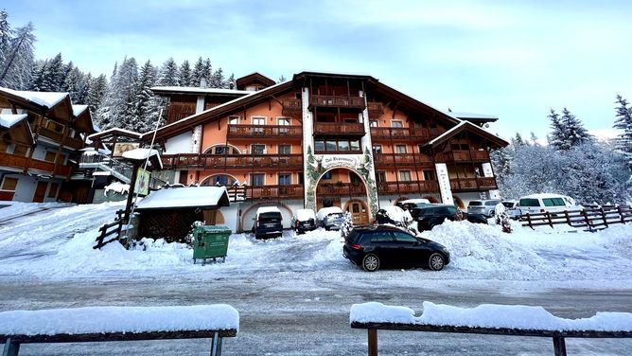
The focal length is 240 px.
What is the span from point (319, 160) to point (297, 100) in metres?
7.44

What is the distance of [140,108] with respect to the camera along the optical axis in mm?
36281

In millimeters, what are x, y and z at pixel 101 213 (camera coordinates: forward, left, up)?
(18781, 16833, -2787)

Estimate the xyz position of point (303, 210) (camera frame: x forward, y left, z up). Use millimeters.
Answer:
(19750, 1055, -2696)

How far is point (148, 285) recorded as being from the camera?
24.7 feet

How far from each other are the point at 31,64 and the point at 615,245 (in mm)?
65541

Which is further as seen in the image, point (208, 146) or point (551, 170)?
point (551, 170)

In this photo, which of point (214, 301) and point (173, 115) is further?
point (173, 115)

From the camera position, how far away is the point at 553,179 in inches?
1407

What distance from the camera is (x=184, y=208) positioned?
15.0 meters

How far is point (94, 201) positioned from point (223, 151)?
46.8ft

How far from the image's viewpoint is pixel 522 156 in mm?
44656

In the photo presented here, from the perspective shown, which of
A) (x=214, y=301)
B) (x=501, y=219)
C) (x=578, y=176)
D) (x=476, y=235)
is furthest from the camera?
(x=578, y=176)

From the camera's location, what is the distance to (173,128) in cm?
2347

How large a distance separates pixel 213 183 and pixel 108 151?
786 inches

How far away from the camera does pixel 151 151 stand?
13.9 m

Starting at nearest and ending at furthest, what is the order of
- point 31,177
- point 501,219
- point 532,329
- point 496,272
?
point 532,329 < point 496,272 < point 501,219 < point 31,177

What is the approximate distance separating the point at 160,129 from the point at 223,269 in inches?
748

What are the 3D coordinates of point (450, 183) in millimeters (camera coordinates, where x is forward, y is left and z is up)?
(25812, -14555, -562)

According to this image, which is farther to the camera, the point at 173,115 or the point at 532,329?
the point at 173,115

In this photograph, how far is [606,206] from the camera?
685 inches

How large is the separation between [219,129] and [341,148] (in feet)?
42.6

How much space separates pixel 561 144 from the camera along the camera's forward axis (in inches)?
1427
